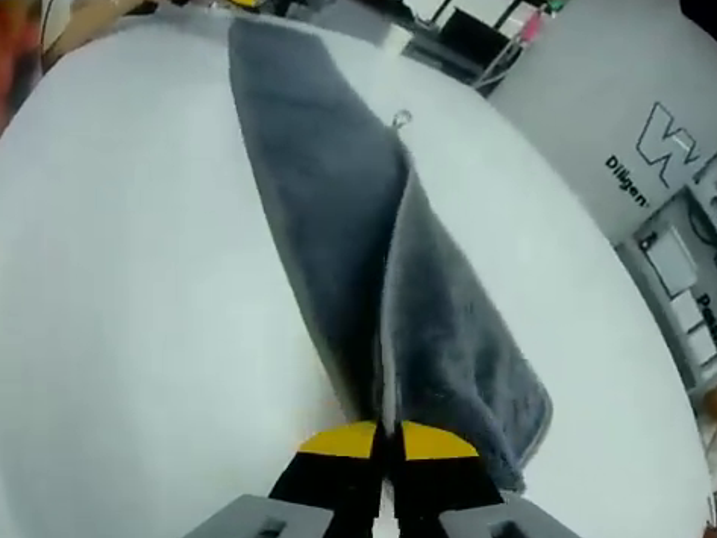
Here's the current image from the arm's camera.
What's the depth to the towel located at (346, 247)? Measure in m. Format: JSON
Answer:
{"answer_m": 0.224}
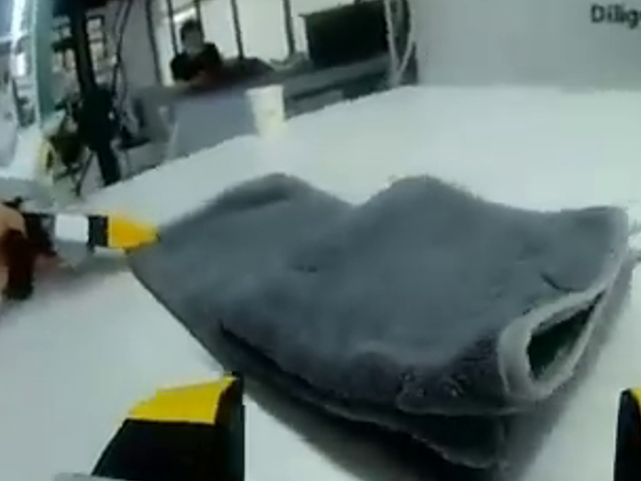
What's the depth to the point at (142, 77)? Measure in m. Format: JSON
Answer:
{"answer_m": 6.136}
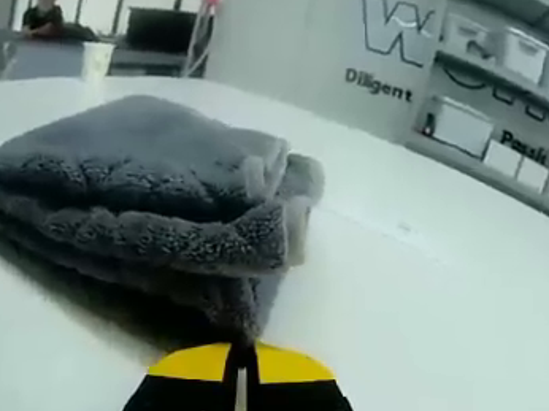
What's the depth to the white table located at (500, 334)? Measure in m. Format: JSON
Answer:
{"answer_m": 0.188}
